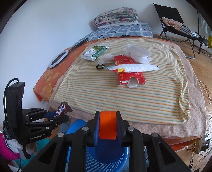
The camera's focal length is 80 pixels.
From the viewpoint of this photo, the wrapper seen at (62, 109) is 17.6 cm away.
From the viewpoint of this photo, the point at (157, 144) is 5.1 cm away.
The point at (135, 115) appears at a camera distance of 19.5 cm.
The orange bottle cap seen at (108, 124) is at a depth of 10.1 cm.
